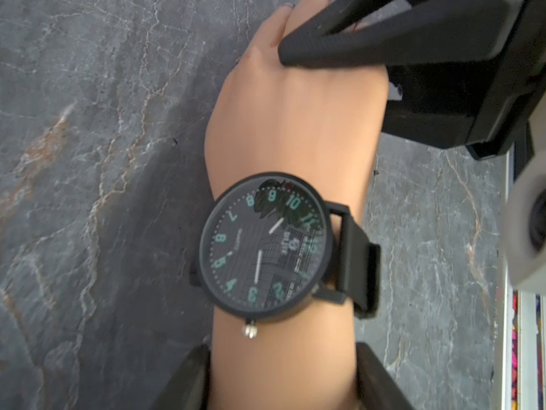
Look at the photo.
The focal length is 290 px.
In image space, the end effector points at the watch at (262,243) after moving up.
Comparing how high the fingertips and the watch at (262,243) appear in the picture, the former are lower.
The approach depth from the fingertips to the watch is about 12 millimetres.
